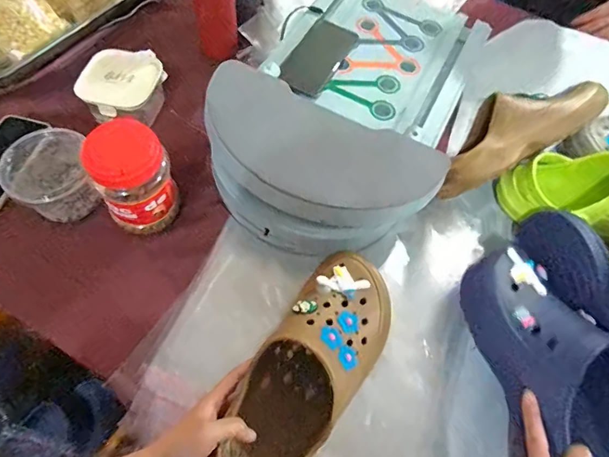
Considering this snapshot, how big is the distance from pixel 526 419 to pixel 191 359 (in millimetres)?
364

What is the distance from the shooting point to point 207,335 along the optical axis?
0.52 meters

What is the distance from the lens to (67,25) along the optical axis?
2.218 feet

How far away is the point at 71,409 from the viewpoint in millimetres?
651

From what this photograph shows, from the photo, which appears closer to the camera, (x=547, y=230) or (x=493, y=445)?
(x=493, y=445)

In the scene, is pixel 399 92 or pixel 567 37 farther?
pixel 567 37

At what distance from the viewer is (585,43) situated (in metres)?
0.83

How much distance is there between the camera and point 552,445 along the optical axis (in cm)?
40.6

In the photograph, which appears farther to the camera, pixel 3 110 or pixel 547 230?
pixel 3 110

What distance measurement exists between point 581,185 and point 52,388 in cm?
87.0

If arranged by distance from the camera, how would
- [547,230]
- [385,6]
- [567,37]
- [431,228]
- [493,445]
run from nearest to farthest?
[493,445] → [547,230] → [431,228] → [385,6] → [567,37]

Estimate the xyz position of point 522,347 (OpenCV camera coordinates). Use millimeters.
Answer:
(229, 126, 453)

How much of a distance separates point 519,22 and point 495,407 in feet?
2.35

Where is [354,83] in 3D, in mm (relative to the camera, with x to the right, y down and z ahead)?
(75, -219, 643)

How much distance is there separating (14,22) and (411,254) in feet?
2.25

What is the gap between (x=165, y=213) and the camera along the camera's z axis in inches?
21.64

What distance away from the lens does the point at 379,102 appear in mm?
634

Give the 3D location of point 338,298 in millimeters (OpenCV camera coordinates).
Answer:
(38, 79, 485)

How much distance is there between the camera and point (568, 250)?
1.669 ft

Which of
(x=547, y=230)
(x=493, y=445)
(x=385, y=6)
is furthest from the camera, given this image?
(x=385, y=6)

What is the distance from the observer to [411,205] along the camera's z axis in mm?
522

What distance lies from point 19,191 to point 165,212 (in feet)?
0.63

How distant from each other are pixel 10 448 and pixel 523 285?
735 mm
